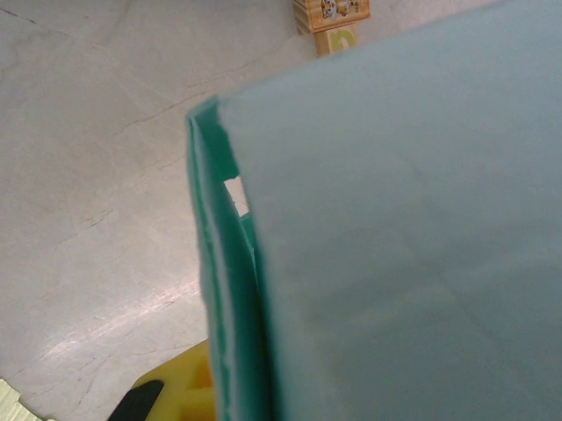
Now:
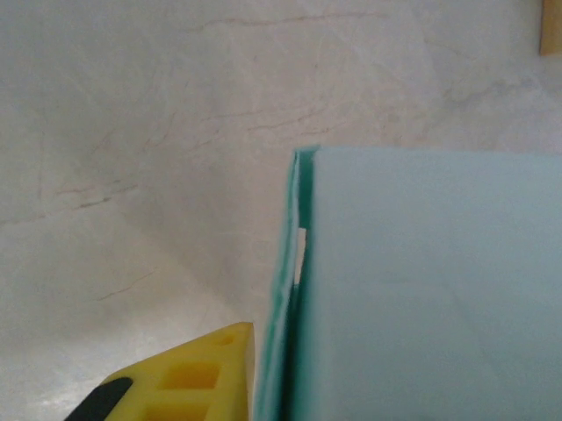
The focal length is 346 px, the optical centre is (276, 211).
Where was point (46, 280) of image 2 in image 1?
[85, 260]
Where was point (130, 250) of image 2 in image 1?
[118, 238]
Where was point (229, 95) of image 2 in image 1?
[145, 156]
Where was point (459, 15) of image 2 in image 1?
[262, 70]
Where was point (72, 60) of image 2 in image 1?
[68, 165]
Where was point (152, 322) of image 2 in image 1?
[137, 266]
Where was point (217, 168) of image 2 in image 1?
[148, 191]
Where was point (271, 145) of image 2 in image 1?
[172, 172]
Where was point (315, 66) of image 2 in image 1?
[185, 127]
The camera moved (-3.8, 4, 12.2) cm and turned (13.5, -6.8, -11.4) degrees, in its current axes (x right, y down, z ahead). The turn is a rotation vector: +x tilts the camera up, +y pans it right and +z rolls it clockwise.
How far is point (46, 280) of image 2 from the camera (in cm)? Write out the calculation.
Same point in image 1: (85, 260)
Lens distortion: small
With the camera's turn undone = (85, 260) rotated by (-13.5, 6.8, 11.4) degrees = (114, 306)
Parallax in x = 114 - 46 = 68 px
Pixels from centre = 114 - 276 = -162 px
Depth = (focal length × move right - pixels from centre × move ahead) / parallax = (346 × (-3.8) - (-162) × 12.2) / 68 = (-1314.8 - (-1976.4)) / 68 = 661.6 / 68 = 9.7 cm
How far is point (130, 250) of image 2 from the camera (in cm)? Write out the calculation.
Same point in image 1: (118, 238)
Lens distortion: small
With the camera's turn undone = (118, 238) rotated by (-13.5, 6.8, 11.4) degrees = (150, 291)
Parallax in y = 291 - 250 = 41 px
Pixels from centre = 291 - 211 = 80 px
Depth = (focal length × move down - pixels from centre × move ahead) / parallax = (346 × 4 - 80 × 12.2) / 41 = (1384 - 976) / 41 = 408 / 41 = 10.0 cm
